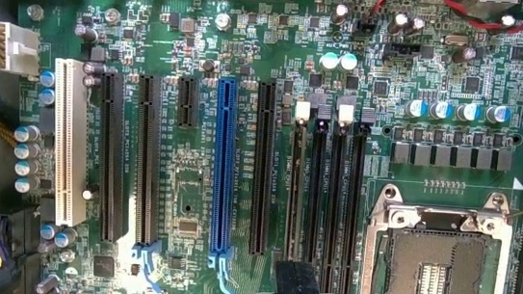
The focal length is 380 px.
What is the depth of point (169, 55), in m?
0.200
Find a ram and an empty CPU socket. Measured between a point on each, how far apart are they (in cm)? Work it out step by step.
Ram: pixel (294, 187), depth ≈ 20.2 cm
Empty CPU socket: pixel (433, 272), depth ≈ 20.4 cm
Offset in the image plane ≈ 8.9 cm
Depth offset = 20.4 - 20.2 = 0.2 cm
Distance = √(offset in the image plane² + depth offset²) = √(8.9² + 0.2²) = 8.9 cm
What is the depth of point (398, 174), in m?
0.201
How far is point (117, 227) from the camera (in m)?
0.208
